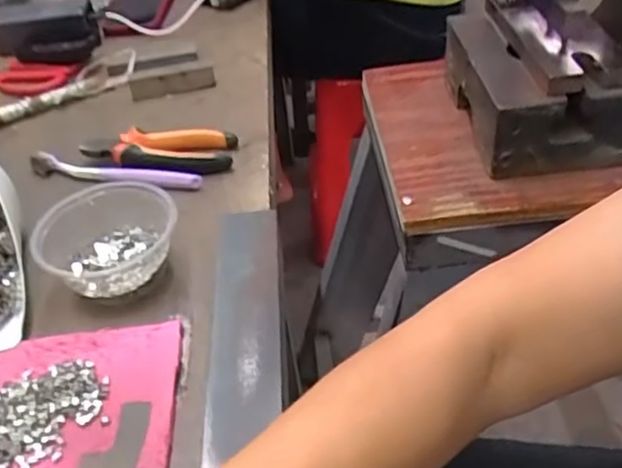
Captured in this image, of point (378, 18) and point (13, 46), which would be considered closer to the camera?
point (13, 46)

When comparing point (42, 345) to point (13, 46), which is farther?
point (13, 46)

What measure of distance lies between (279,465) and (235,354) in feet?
0.502

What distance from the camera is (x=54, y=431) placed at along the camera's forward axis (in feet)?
1.318

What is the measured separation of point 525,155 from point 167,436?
407mm

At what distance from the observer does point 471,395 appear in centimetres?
33.7

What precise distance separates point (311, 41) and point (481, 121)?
59.7 cm

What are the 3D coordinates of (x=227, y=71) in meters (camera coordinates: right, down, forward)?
(-0.098, -0.190, 0.756)

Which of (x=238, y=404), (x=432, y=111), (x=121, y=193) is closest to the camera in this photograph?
(x=238, y=404)

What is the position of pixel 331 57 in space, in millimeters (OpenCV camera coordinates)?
(38, -330, 1212)

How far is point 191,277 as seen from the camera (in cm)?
50.8

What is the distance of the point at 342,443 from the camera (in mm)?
305

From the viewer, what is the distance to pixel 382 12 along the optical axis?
1.184 metres

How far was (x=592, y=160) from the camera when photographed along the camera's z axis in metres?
0.621

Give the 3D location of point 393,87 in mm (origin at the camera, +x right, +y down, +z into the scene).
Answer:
(102, -180, 796)

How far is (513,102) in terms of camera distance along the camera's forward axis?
0.578m

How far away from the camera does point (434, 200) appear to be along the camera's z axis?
24.09 inches

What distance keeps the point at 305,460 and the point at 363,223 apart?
2.165ft

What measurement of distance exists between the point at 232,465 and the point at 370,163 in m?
0.580

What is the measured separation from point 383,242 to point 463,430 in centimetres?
67.2

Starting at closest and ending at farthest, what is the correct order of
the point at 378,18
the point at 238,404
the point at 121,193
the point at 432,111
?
the point at 238,404 → the point at 121,193 → the point at 432,111 → the point at 378,18

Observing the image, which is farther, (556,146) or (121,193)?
(556,146)

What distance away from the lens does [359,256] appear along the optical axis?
3.297 ft
